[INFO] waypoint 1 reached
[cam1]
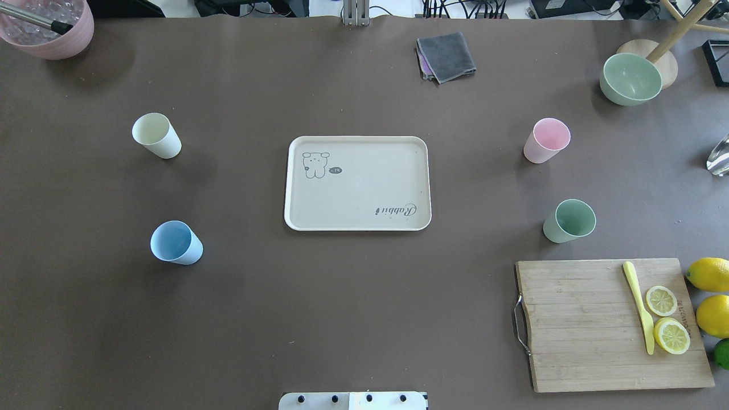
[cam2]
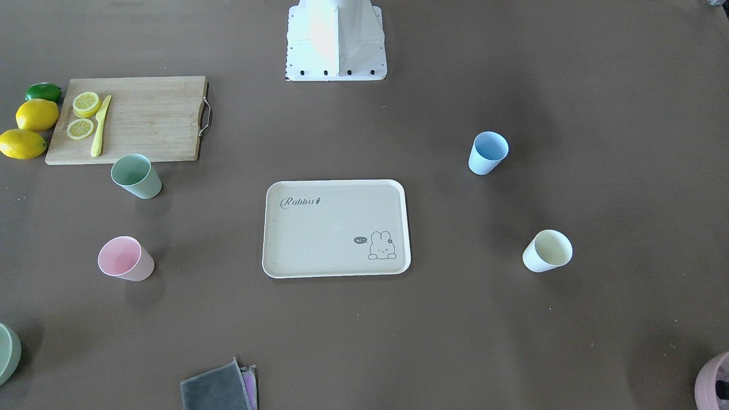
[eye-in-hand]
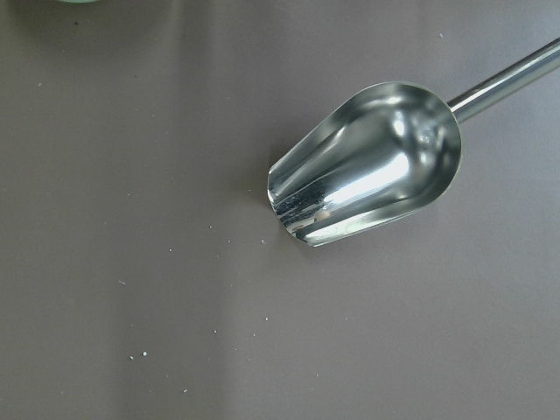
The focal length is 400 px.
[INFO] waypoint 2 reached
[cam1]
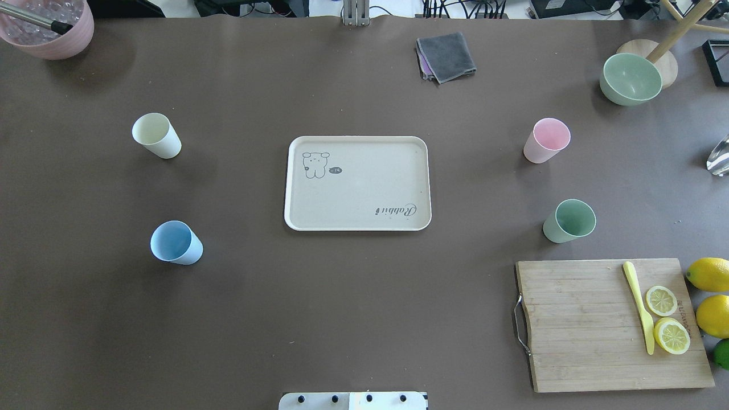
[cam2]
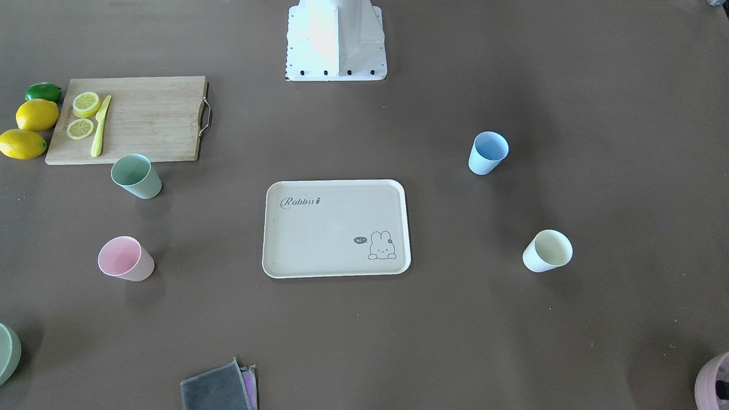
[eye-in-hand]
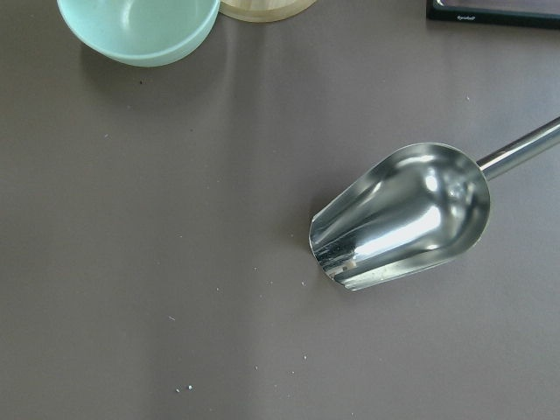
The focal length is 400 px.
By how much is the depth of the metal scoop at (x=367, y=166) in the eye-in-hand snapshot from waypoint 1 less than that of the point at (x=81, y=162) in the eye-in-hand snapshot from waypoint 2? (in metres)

0.06 m.

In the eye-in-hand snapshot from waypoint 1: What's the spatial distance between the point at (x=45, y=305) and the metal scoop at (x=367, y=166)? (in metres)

0.28 m.

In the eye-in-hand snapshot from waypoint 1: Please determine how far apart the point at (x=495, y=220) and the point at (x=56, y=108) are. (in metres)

0.37 m.

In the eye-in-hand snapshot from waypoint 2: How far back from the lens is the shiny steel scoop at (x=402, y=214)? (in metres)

0.33 m.

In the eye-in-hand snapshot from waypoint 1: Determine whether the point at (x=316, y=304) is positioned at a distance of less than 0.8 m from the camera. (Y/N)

Y.

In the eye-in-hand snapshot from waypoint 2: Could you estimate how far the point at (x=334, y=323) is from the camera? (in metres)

0.35 m.

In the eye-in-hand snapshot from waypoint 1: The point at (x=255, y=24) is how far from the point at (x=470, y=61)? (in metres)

0.18 m.

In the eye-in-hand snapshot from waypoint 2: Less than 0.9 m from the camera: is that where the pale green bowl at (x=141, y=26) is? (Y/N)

Y.

